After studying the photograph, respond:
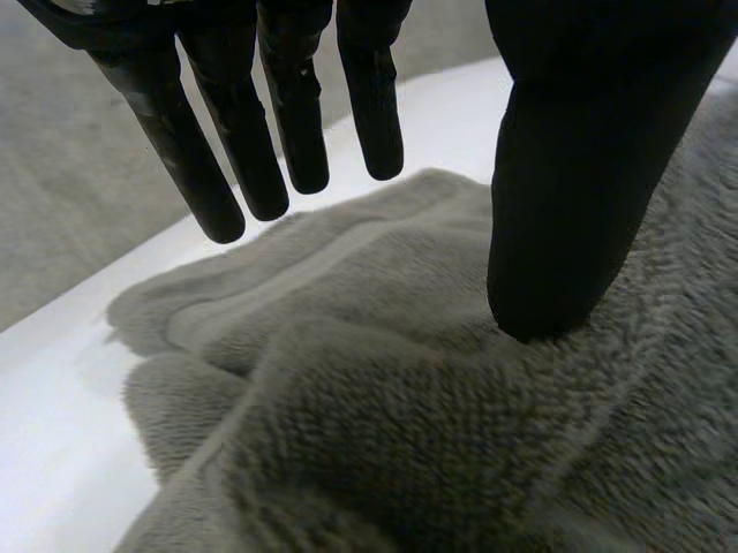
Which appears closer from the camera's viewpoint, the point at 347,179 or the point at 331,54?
the point at 347,179

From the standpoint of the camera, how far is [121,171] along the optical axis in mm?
584

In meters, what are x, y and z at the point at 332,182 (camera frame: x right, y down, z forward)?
(-0.041, -0.107, 0.493)

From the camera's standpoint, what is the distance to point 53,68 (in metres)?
0.52

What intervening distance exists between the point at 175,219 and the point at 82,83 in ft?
0.64

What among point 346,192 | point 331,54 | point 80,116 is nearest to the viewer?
point 346,192

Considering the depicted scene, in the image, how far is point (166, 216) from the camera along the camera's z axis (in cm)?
62.8

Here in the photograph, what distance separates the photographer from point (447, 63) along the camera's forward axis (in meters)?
0.97

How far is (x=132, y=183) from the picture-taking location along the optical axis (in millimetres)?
594

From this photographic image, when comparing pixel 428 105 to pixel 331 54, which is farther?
pixel 331 54

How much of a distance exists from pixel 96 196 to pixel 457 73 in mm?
583

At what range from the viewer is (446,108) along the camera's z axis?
575mm

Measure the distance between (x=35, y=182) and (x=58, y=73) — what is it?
131 mm

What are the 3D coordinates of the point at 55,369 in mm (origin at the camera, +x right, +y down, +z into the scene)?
(-269, 76, 384)

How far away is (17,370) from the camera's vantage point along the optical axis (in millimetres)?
415

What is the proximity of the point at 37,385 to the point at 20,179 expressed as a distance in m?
0.28

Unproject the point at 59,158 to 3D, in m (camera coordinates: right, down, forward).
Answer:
(-0.372, -0.146, 0.537)

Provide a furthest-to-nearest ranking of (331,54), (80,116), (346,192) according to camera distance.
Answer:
(331,54)
(80,116)
(346,192)

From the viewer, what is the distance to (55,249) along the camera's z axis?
0.55 metres

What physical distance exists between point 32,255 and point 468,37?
3.061 ft

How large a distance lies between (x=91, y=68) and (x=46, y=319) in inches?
12.11

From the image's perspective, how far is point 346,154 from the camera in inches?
22.80

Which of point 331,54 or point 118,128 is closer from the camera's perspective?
point 118,128
